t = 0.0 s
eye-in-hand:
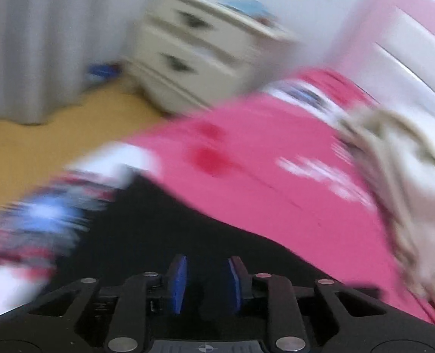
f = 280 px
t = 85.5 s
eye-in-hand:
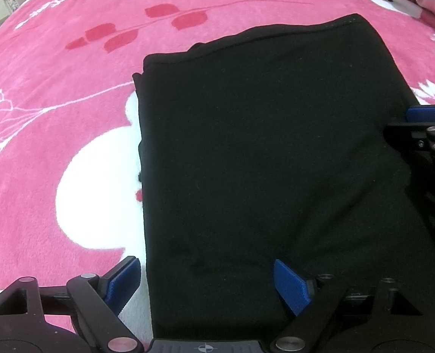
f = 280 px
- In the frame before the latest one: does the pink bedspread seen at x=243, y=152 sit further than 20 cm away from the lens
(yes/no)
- yes
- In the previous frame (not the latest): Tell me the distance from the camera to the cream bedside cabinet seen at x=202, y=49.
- 92.5 cm
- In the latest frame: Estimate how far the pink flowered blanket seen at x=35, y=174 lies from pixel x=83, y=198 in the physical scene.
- 6.2 cm
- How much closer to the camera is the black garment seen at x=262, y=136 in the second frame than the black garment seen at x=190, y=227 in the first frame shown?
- 4.8 cm
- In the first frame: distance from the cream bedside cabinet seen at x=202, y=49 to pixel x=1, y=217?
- 89.5 cm
